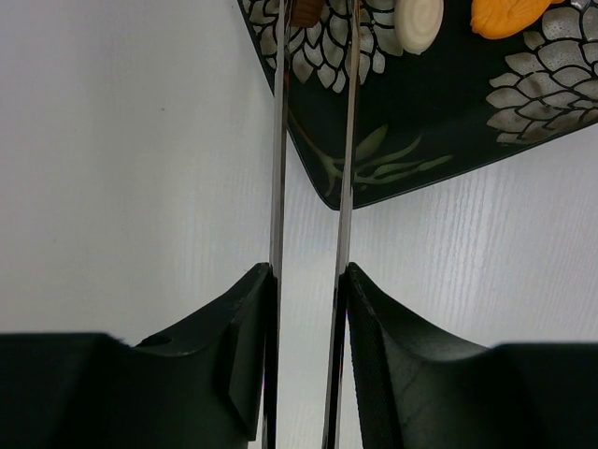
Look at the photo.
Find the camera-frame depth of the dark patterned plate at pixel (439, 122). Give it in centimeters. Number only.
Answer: 22.0
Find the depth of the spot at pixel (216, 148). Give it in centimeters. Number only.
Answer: 24.4
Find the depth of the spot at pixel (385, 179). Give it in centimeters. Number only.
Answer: 21.9
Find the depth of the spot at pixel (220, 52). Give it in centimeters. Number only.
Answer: 22.9
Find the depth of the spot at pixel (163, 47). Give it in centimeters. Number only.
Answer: 23.1
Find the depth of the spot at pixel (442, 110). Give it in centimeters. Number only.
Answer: 22.0
